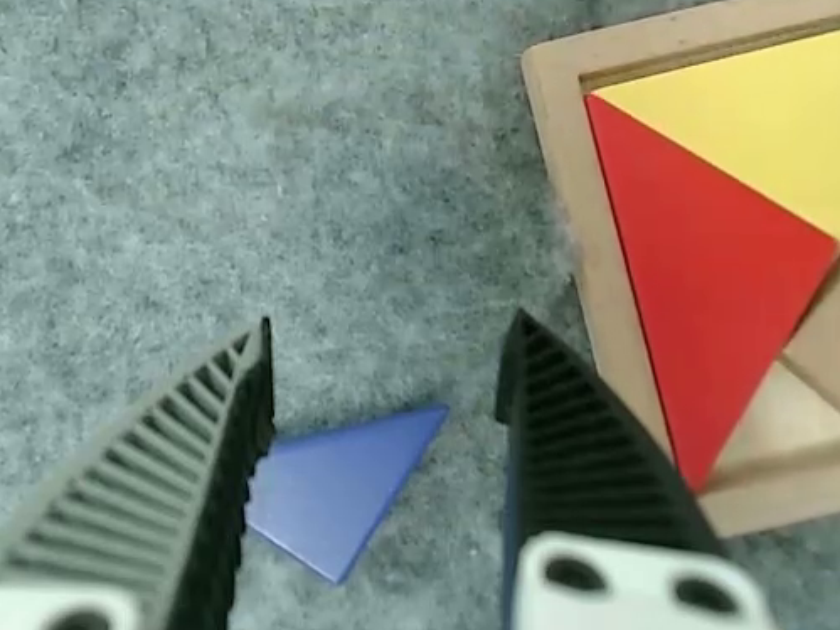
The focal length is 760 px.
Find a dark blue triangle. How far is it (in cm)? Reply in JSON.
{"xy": [339, 485], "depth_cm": 17.9}
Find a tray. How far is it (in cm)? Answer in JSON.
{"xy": [552, 118], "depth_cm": 18.8}
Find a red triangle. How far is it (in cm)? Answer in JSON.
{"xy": [716, 287], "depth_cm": 17.9}
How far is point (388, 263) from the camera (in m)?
0.19
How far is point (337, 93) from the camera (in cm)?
19.3
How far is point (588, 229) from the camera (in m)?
0.19
